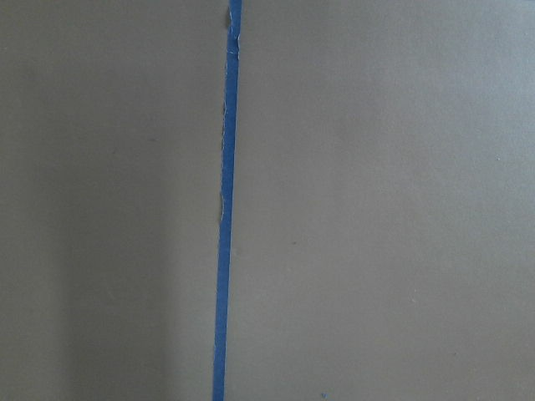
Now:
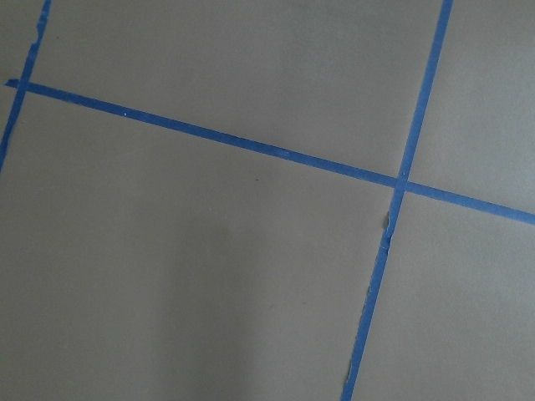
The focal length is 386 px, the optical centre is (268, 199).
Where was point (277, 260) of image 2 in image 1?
[107, 94]
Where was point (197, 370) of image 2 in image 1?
[46, 245]
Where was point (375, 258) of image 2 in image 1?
[224, 67]
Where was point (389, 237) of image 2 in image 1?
[235, 38]
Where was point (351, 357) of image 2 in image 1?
[221, 190]
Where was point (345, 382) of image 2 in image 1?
[220, 218]
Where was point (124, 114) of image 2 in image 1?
out of view
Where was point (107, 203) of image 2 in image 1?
out of view
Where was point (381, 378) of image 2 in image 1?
[260, 204]
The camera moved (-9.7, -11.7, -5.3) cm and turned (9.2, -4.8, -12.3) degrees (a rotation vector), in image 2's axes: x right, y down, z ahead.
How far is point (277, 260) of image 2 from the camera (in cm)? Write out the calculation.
In image 1: (107, 94)
Lens distortion: small
Without the rotation = (107, 94) rotated by (-9.2, 4.8, 12.3) degrees = (166, 134)
Parallax in y = 134 - 260 = -126 px
Pixels from centre = 134 - 199 = -65 px
Depth = (focal length · move down - pixels from centre · move ahead) / parallax = (386 · (-11.7) - (-65) · (-5.3)) / (-126) = (-4516.2 - 344.5) / (-126) = -4860.7 / (-126) = 38.6 cm
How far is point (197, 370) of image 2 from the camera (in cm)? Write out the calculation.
In image 1: (46, 245)
Lens distortion: small
Without the rotation = (46, 245) rotated by (-9.2, 4.8, 12.3) degrees = (72, 261)
Parallax in x = 72 - 197 = -125 px
Pixels from centre = 72 - 268 = -196 px
Depth = (focal length · move right - pixels from centre · move ahead) / parallax = (386 · (-9.7) - (-196) · (-5.3)) / (-125) = (-3744.2 - 1038.8) / (-125) = -4783 / (-125) = 38.3 cm
